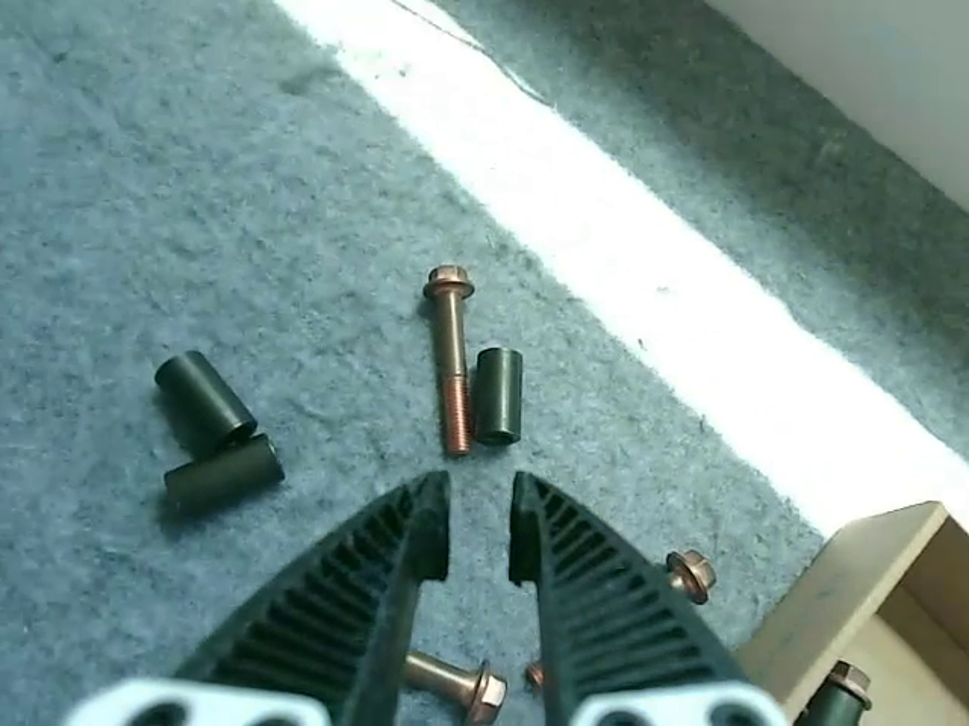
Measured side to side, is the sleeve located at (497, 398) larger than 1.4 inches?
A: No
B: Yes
A: No
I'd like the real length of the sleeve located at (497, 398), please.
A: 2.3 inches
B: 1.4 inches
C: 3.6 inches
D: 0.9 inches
B: 1.4 inches
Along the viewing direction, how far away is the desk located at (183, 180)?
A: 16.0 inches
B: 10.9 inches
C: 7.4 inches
B: 10.9 inches
